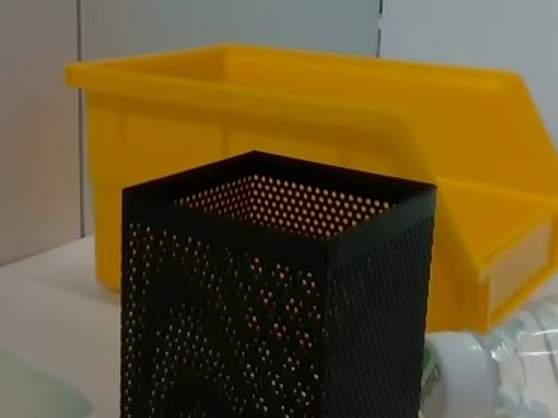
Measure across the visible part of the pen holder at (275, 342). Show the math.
True size ≈ 9.4 cm
Edges: (120, 328), (424, 329)
Size in pixels = √((424 − 120)² + (329 − 328)²) = 304 px
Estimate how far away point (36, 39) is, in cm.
50.5
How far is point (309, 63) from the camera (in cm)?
51.7
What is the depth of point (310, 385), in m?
0.241
